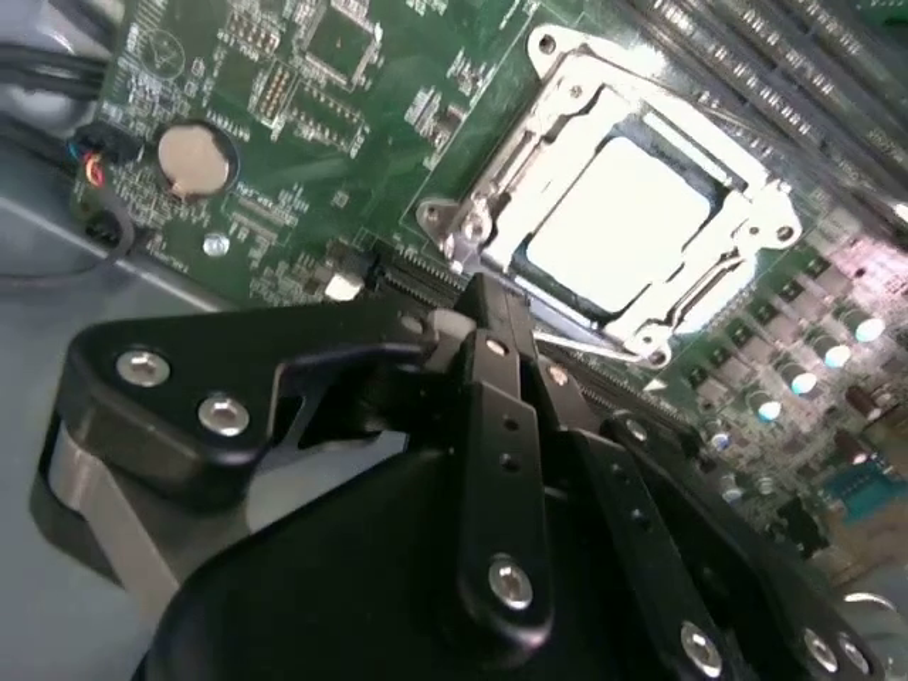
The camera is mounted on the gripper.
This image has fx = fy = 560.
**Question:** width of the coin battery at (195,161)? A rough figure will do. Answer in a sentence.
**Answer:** Side to side, the width of the coin battery at (195,161) is about 2 centimeters.

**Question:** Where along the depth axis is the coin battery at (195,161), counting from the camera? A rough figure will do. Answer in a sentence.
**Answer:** Seen from the camera, the coin battery at (195,161) lies at a depth of 16 centimeters.

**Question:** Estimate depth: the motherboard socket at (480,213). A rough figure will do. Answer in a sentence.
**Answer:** The photo places the motherboard socket at (480,213) at a depth of 17 centimeters.

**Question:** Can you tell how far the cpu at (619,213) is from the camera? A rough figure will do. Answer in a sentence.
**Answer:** In camera coordinates, the cpu at (619,213) has a depth of 16 centimeters.

